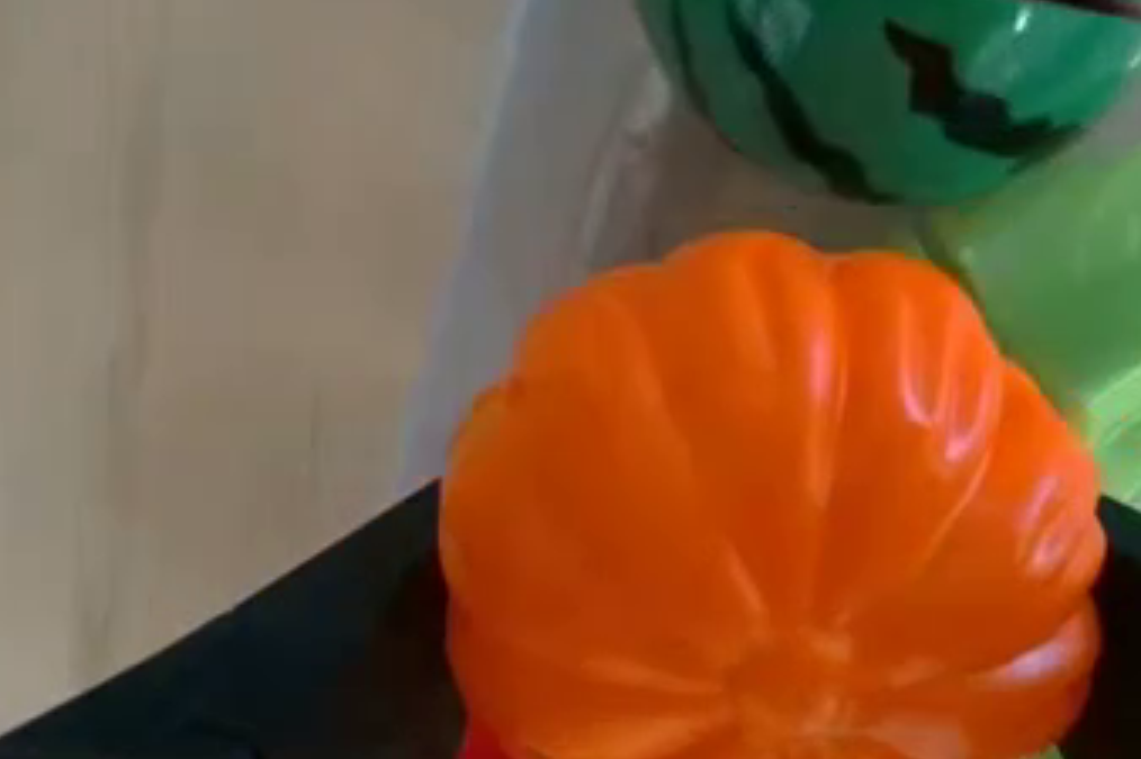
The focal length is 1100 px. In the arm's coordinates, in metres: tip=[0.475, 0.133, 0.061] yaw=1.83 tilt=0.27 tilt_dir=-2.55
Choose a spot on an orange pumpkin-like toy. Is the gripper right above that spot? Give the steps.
Orange pumpkin-like toy: at (761, 548)
Where the gripper would land: (759, 521)
Offset right in the picture: about 0.000 m
Offset up in the picture: about 0.008 m (measured in the arm's xy plane; from this camera angle, the point appears below the landing spot)
Picture right, in the arm's axes = (cos(yaw), sin(yaw)) = (cos(1.83), sin(1.83)) = (-0.256, 0.967)
Picture up, in the arm's axes = (-sin(yaw), cos(yaw)) = (-0.967, -0.256)
Move = offset right * picture right + offset up * picture up = 0.000 * (-0.256, 0.967) + 0.008 * (-0.967, -0.256) = (-0.008, -0.002) m
New position = tip + move = (0.475, 0.133) + (-0.008, -0.002) = (0.467, 0.131) m
Length of the move = sqrt((-0.008)^2 + (-0.002)^2) = 0.008 m
Lined up (within 0.02 m)? 0.008 < 0.02, so yes
